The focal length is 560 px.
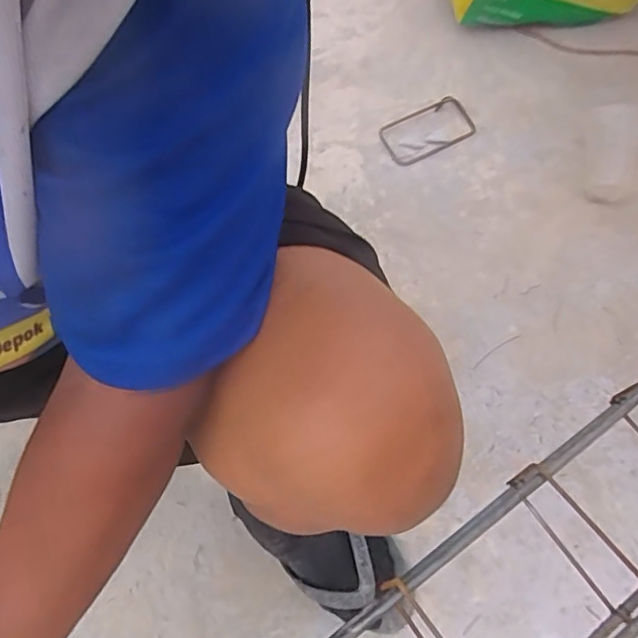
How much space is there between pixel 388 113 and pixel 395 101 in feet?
0.147

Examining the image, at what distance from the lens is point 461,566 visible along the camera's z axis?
663 mm

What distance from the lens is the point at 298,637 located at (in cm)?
63.2

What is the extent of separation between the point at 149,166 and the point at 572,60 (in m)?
1.094

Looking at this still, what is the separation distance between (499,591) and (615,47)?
1.046 m

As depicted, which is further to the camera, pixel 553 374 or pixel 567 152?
pixel 567 152

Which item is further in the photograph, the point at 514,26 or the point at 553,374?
the point at 514,26

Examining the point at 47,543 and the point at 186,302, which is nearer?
the point at 186,302

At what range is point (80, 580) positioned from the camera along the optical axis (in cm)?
31.1

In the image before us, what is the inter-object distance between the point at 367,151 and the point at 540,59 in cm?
38.7

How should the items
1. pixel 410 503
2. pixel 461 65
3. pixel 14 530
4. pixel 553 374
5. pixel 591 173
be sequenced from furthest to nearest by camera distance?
1. pixel 461 65
2. pixel 591 173
3. pixel 553 374
4. pixel 14 530
5. pixel 410 503

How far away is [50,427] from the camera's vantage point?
30.2 centimetres

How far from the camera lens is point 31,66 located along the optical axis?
16.5 centimetres

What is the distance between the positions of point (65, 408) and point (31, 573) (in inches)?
3.80

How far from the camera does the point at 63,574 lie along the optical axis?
311mm

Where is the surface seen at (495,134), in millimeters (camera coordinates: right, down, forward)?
(306, -319, 969)

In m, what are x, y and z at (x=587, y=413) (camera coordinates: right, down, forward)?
(0.354, 0.124, 0.740)

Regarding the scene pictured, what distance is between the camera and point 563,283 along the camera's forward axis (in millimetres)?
835

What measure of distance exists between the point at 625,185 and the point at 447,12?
55.1cm

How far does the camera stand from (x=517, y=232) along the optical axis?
0.856m

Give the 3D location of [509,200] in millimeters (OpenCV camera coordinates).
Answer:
(300, -185, 879)

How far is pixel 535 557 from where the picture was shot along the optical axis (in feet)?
2.179

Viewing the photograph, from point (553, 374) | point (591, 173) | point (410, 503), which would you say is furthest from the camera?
point (591, 173)
